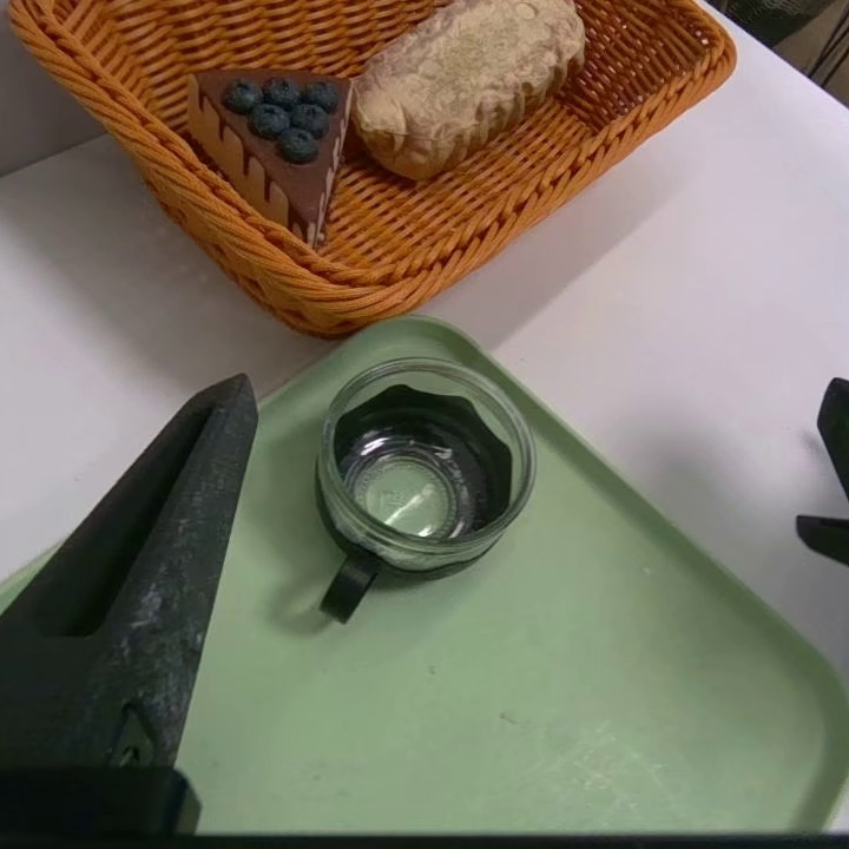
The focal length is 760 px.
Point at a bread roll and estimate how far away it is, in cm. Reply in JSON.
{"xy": [456, 80], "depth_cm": 36.7}
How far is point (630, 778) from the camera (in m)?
0.281
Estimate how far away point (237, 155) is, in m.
0.313
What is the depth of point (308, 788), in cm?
25.5
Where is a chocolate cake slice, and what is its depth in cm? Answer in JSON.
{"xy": [268, 116], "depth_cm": 30.9}
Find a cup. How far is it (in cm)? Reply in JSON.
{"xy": [425, 455], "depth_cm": 31.3}
